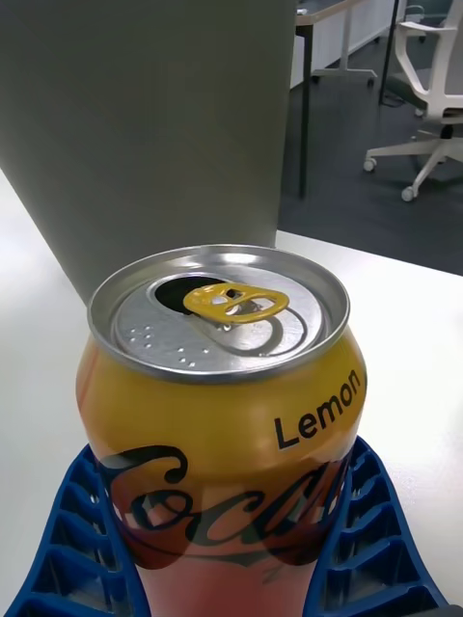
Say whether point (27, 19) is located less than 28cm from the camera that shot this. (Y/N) Y
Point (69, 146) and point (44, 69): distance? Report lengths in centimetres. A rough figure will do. Around 3cm, point to point.
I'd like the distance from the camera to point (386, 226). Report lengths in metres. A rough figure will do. 1.58m from the camera.
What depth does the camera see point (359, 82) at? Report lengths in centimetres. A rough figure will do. Looks like 338cm.
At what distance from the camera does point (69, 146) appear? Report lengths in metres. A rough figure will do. It's about 0.18m away.
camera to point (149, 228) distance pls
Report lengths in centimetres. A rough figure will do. 21cm, roughly.
